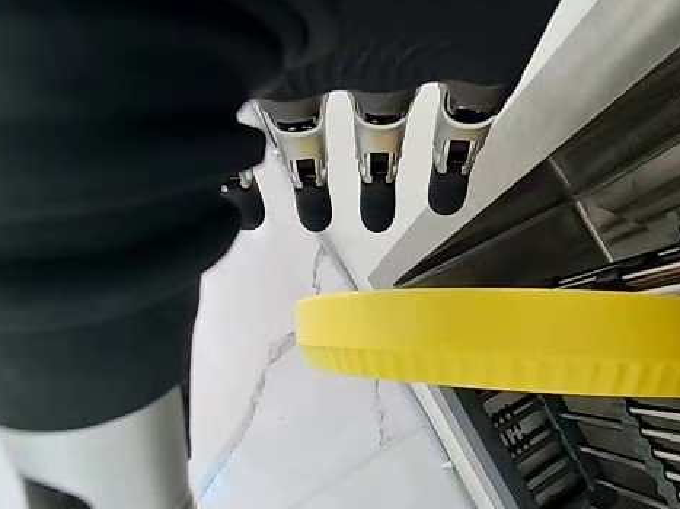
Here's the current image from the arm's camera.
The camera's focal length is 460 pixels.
Need depth of the spot at pixel (621, 31) from the camera. In cm, please.
~14.7 centimeters.
how far the spot at pixel (558, 28) from the spot at pixel (200, 278)
In cm, please.
~17.2 centimeters.
How far would I have to move to get from the spot at pixel (621, 31) to the spot at pixel (18, 506) in a straight line (cm)?
~63.5 centimeters.
What's farther from the viewpoint: the spot at pixel (18, 506) or the spot at pixel (200, 278)?
The spot at pixel (18, 506).
Depth to the spot at pixel (594, 413), please. In cm, please.
~35.6 centimeters.
